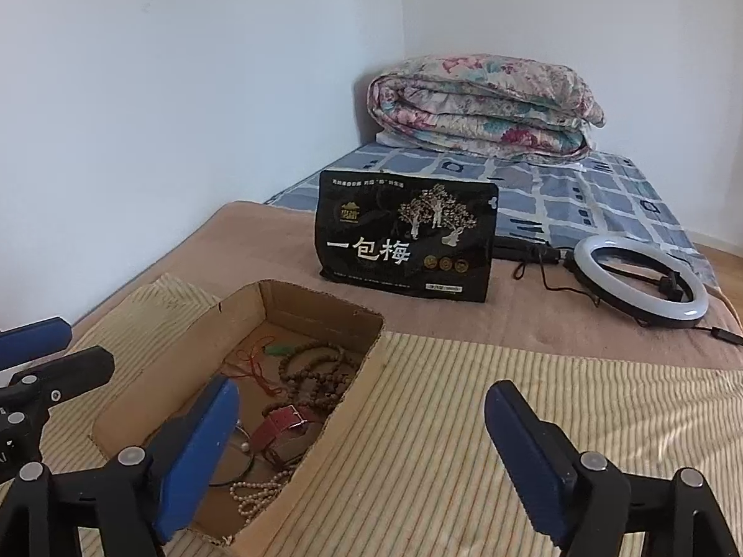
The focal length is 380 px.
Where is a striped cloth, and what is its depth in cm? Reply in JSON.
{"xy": [411, 544], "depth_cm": 23.1}
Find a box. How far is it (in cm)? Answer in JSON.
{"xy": [291, 315], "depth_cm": 43.1}
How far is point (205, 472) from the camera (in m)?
0.083
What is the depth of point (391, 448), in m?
0.307
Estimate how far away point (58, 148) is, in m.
0.386
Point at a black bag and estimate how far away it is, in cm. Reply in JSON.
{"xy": [415, 236], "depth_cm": 48.2}
